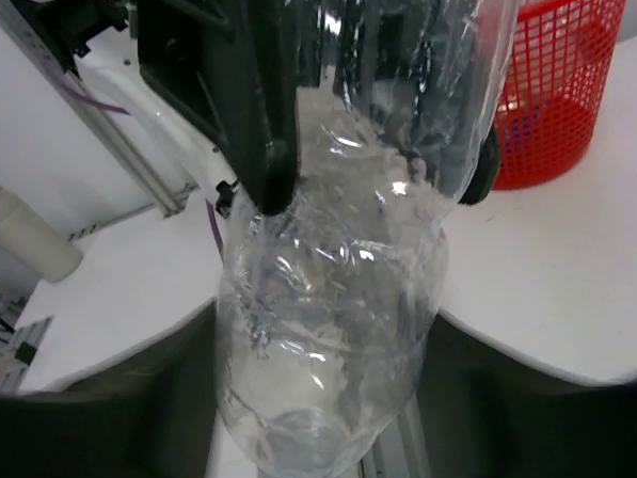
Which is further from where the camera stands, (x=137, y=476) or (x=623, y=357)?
(x=623, y=357)

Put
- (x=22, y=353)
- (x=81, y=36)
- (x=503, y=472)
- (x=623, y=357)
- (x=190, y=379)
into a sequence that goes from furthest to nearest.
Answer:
(x=22, y=353) → (x=81, y=36) → (x=623, y=357) → (x=190, y=379) → (x=503, y=472)

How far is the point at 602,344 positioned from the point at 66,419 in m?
0.405

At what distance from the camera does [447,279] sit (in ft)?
1.515

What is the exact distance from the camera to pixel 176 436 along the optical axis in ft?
0.365

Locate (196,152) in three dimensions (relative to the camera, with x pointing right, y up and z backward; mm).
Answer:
(-125, 90, -433)

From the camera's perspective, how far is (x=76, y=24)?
0.392 m

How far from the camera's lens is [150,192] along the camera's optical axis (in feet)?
2.610

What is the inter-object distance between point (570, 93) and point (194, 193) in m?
0.655

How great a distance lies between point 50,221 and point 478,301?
2.969 ft

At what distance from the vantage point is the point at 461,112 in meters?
0.088

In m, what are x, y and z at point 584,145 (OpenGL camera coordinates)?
(0.309, 0.109, -0.482)

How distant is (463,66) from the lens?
86 millimetres

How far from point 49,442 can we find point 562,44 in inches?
17.94

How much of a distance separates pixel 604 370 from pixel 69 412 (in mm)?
393

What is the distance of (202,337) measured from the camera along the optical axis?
135 mm

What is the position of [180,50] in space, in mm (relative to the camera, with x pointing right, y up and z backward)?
(-43, 59, -132)

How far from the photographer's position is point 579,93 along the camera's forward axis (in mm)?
420

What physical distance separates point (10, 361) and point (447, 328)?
0.758 m

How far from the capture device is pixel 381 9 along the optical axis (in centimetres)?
8.4

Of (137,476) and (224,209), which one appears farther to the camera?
(224,209)

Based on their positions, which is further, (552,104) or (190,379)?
(552,104)

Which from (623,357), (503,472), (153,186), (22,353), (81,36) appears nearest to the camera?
(503,472)
